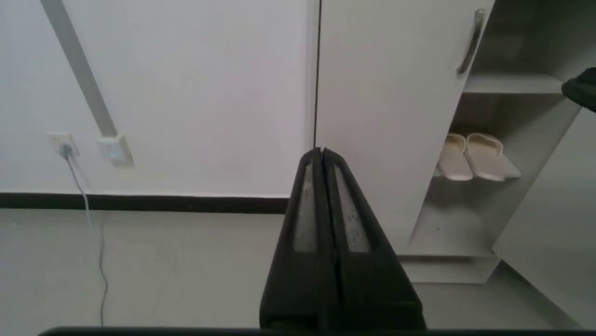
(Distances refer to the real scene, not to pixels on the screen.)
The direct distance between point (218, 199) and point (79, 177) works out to forty-five centimetres.
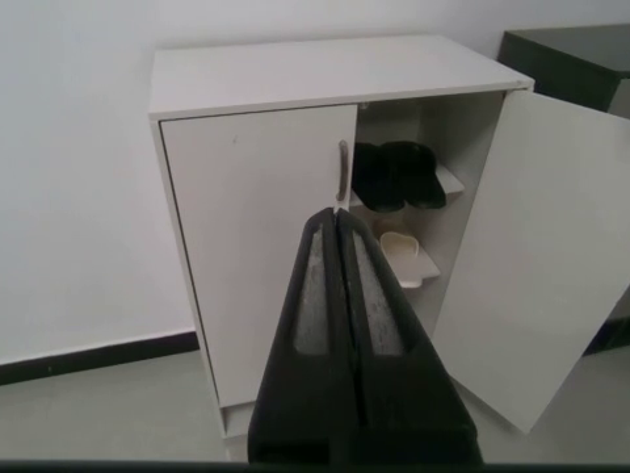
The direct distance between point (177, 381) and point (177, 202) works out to sixty-seven centimetres.
